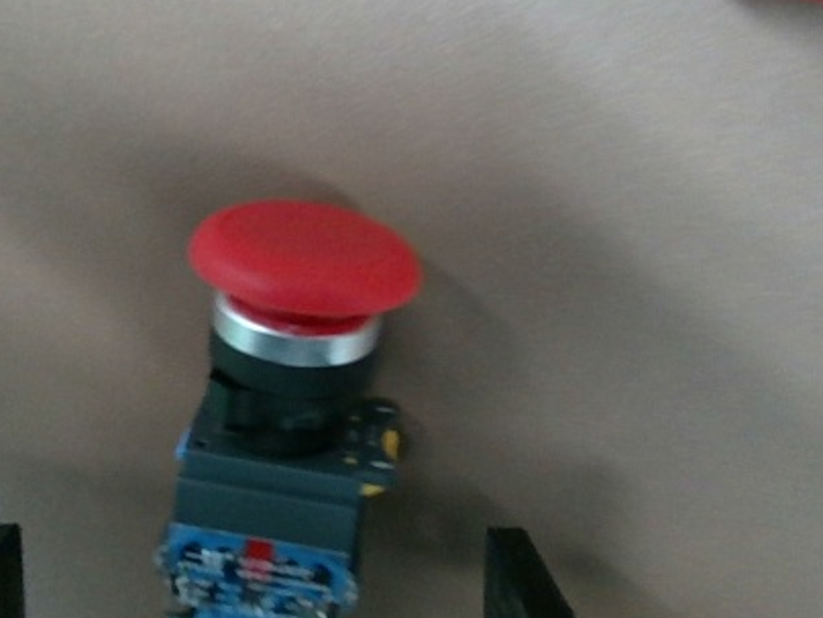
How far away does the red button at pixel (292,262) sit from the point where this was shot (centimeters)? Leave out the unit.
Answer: 12.4
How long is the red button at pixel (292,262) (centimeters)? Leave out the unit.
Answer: 3.8
